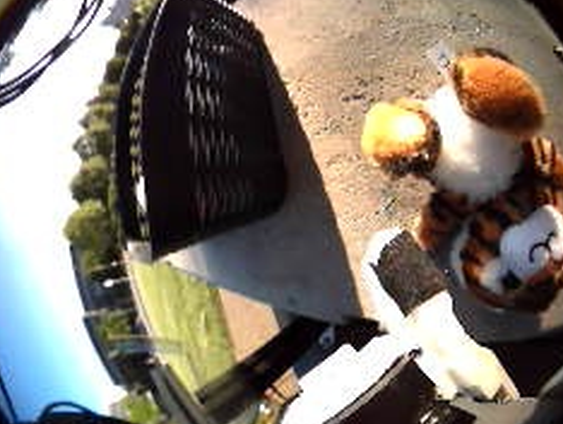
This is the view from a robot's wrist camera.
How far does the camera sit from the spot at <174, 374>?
9.1 in

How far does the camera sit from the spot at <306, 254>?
7.8 in

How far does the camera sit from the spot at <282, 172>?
7.7 in

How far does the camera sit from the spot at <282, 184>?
7.7 in

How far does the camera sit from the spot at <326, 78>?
6.0 in

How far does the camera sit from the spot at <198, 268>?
15.7 in

